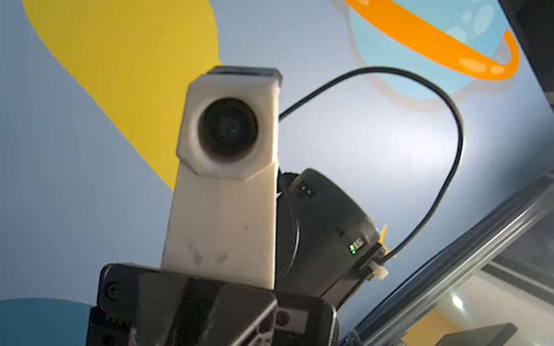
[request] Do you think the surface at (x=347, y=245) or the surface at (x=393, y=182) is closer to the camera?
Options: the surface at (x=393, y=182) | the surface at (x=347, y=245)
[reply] the surface at (x=347, y=245)
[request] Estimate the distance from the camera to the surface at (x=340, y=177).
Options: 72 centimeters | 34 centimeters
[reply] 72 centimeters
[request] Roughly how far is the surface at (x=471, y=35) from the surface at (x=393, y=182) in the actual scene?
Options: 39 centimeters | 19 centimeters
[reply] 19 centimeters
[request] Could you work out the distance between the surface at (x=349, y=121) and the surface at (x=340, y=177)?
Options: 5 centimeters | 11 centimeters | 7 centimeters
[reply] 7 centimeters
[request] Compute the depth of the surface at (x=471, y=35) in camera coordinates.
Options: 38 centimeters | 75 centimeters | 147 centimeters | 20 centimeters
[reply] 75 centimeters
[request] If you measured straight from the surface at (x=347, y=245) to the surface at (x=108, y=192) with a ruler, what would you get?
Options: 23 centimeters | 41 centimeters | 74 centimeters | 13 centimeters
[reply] 41 centimeters
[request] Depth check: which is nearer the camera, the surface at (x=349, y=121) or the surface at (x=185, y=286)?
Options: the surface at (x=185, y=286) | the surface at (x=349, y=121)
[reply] the surface at (x=185, y=286)
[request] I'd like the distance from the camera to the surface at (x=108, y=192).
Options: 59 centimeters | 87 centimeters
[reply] 59 centimeters
